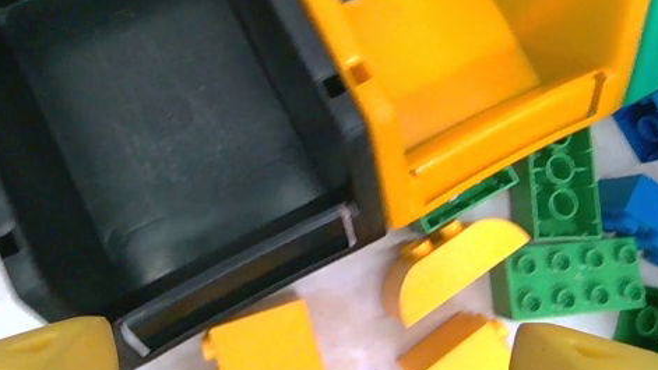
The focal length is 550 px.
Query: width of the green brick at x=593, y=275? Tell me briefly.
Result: 1.2 inches, roughly.
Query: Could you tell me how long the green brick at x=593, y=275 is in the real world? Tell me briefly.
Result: Somewhere around 2.6 inches.
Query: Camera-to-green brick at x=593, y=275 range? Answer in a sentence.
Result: That's 9.5 inches.
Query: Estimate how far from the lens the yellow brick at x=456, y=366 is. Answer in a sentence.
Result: I'd estimate 8.6 inches.
